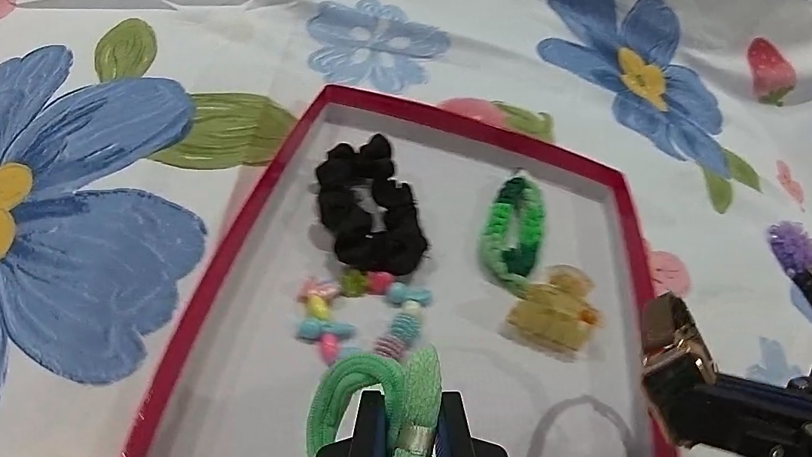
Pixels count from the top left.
(1) teleop here, will the black scrunchie at (x=394, y=249) fit between the pads at 0.9 in open?
Solution: no
(2) How far does the black scrunchie at (x=394, y=249) lie from the point of view of this shot? No need to be exact.
Solution: approximately 9 in
